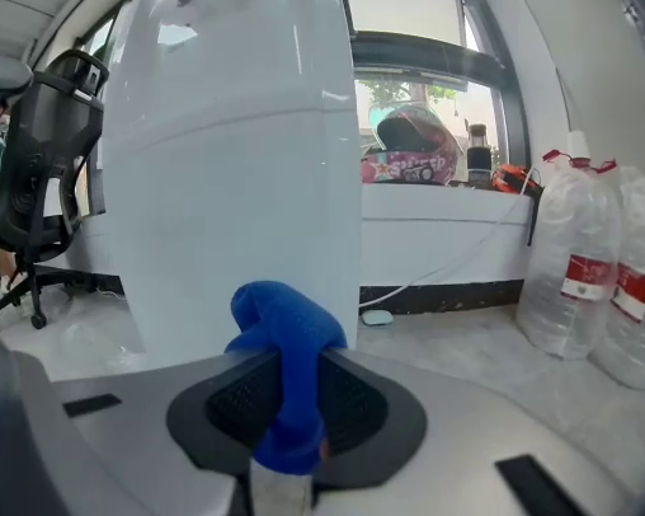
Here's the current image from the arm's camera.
- So how far away from us is the cloth located at (285, 350) in this picture?
A. 9 centimetres
B. 20 centimetres
C. 4 centimetres
- A
- Where along the depth axis is the spot at pixel (330, 418), counting from the camera?
A. 9 centimetres
B. 13 centimetres
- A
- Can you tell how much farther the camera is from the spot at pixel (395, 160) than from the spot at pixel (291, 420)?
A. 39 centimetres
B. 70 centimetres
- A
- Which one is deeper in the image, the spot at pixel (222, 270) or the spot at pixel (464, 324)?
A. the spot at pixel (464, 324)
B. the spot at pixel (222, 270)
- A
- How far is the spot at pixel (330, 418) away from the cloth located at (285, 350)?
A. 5 centimetres
B. 8 centimetres
- A
